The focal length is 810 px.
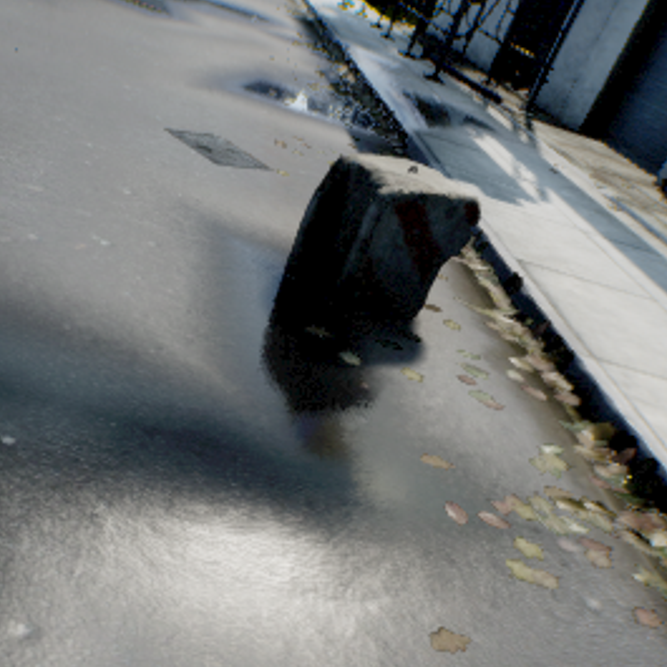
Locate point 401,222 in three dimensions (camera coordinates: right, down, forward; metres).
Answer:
(0.37, -0.62, 5.35)

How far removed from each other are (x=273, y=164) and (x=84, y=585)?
6.49 metres

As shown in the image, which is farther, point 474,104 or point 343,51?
point 343,51

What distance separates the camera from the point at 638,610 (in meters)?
3.61

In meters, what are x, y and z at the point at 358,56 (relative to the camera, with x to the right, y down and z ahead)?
(0.28, -5.23, 17.71)

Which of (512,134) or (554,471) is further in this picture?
(512,134)

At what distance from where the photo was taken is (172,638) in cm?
243

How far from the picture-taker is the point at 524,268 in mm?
7372

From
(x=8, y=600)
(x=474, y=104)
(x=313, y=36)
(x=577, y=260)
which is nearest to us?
(x=8, y=600)

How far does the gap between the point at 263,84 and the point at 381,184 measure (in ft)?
25.3

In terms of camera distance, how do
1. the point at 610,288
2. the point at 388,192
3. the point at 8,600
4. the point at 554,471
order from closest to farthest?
the point at 8,600
the point at 554,471
the point at 388,192
the point at 610,288

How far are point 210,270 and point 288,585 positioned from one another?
2923 mm

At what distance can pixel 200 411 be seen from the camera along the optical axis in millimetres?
3772

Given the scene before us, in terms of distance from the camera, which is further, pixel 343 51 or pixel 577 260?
pixel 343 51

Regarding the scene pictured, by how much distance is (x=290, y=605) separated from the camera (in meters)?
2.80

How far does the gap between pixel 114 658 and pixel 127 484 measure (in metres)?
0.90

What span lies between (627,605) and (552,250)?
16.6 ft

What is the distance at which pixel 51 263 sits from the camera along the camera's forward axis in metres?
4.64

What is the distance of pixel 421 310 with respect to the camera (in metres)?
6.16

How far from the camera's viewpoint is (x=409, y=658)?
2790 millimetres

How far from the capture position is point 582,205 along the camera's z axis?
11.0m

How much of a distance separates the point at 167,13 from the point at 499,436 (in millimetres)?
13432

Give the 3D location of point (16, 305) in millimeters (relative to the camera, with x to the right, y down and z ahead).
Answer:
(-1636, -140, 4033)
